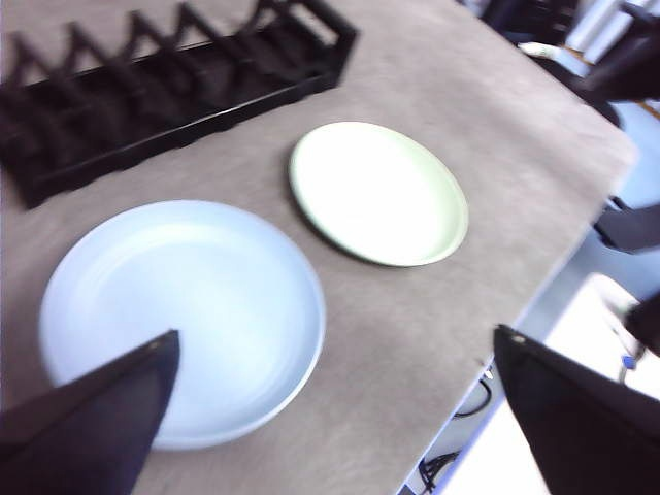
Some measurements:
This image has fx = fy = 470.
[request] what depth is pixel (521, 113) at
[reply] 751 millimetres
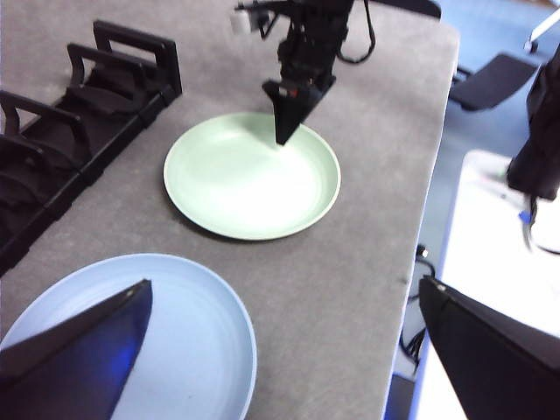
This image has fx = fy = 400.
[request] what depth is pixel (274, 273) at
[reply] 397 millimetres
